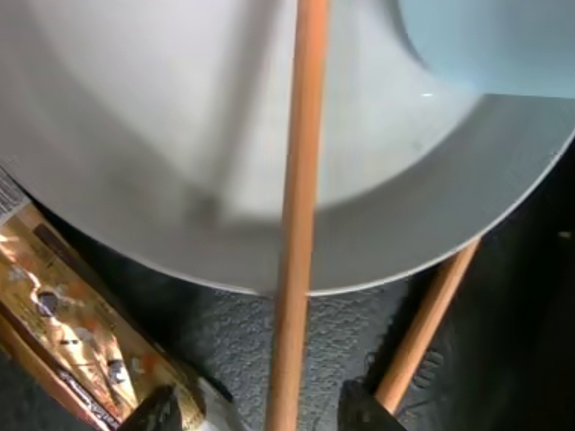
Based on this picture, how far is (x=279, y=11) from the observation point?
0.455ft

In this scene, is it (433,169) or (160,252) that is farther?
(433,169)

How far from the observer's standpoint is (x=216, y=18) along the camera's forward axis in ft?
0.44

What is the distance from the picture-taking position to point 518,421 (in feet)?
0.61

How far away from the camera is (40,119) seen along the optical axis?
0.12 meters

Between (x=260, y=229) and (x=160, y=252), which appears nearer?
(x=160, y=252)

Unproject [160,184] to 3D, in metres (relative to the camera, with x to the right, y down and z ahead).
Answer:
(-0.035, -0.008, 0.132)

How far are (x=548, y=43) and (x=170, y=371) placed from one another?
10.4cm

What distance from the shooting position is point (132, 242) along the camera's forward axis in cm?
11.6

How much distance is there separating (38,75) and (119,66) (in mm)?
20

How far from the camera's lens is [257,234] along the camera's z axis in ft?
0.46

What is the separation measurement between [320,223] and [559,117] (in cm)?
7.6

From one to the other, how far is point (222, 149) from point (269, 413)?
7.1 centimetres

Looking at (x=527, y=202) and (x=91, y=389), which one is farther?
(x=527, y=202)

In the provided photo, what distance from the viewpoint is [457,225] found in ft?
0.47

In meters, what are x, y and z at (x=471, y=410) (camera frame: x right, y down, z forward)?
(0.067, 0.071, 0.179)

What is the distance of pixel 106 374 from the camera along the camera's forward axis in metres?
0.10
